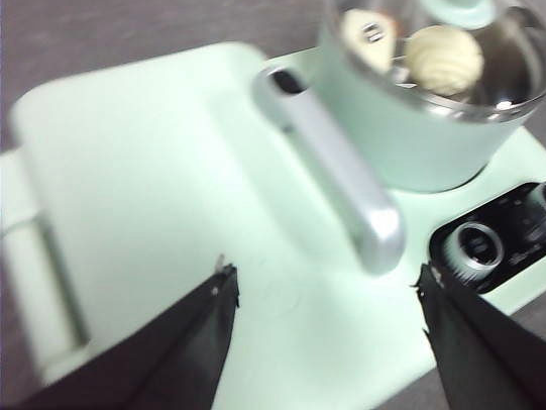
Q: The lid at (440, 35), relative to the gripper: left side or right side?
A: right
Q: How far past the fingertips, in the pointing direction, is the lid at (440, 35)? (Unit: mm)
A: 244mm
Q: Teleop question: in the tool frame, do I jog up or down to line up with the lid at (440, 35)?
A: up
